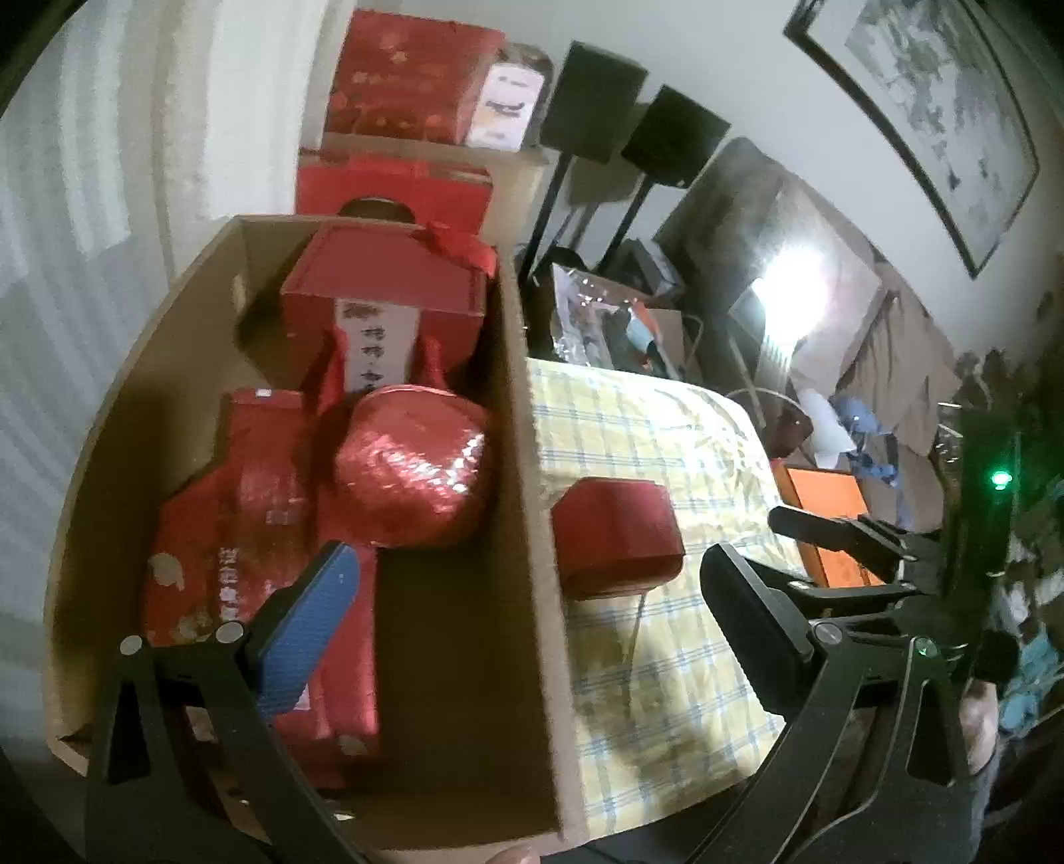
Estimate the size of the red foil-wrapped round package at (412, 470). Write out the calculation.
Physical span ≈ 8.7 cm
Edge pixels: (412, 385), (412, 545)
Apparent span = 545 - 385 = 160 px
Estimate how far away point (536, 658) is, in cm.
14.5
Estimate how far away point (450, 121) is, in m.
0.482
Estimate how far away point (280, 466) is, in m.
0.217
